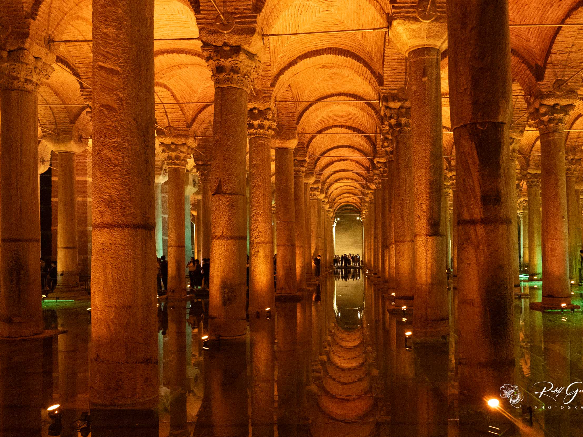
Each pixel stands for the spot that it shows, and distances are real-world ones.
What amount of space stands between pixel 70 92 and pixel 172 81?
3.72 metres

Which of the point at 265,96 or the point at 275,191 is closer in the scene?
the point at 265,96

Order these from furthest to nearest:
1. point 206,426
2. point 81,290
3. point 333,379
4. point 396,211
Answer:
1. point 81,290
2. point 396,211
3. point 333,379
4. point 206,426

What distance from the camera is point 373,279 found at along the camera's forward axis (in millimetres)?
28496

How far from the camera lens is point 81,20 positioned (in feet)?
40.4

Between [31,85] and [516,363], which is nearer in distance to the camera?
[516,363]

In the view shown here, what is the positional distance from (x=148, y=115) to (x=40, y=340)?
249 inches

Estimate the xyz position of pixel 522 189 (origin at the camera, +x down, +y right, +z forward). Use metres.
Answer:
(-1.72, 13.49, 30.13)

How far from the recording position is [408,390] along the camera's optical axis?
5.79 metres

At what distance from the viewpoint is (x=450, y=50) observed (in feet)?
17.3

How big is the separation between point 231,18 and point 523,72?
8.48 m

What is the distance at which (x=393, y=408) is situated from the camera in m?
5.14

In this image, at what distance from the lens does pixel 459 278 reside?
5.18 meters

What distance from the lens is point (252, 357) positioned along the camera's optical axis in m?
8.02

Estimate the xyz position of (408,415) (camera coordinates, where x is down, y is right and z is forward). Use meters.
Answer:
(1.86, 1.11, 4.90)

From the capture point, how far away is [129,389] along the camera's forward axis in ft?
17.1

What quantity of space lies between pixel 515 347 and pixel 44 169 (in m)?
24.7

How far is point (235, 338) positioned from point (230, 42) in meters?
5.55

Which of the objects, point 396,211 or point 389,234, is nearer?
point 396,211

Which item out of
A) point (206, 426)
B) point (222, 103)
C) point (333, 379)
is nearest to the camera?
point (206, 426)

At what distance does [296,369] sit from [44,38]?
26.7 ft

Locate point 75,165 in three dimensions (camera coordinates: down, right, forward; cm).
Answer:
(-239, -964, 2353)

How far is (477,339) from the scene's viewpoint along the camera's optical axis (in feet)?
16.2
